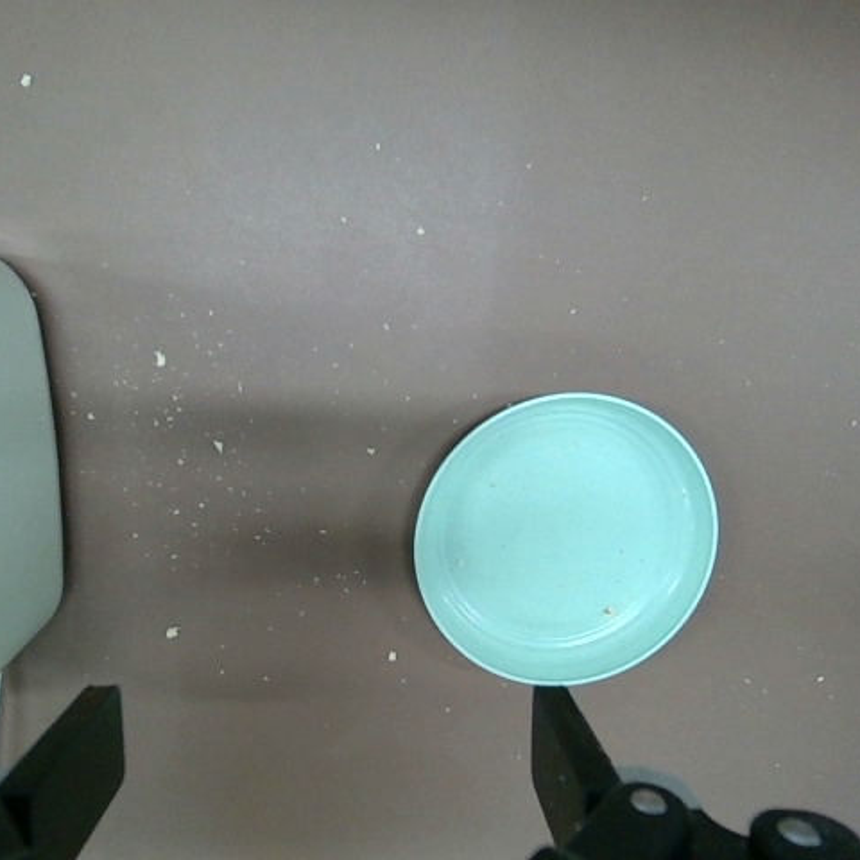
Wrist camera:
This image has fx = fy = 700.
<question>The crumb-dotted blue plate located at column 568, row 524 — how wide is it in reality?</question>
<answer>20.2 centimeters</answer>
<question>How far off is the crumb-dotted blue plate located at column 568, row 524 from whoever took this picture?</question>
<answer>46.7 centimeters</answer>
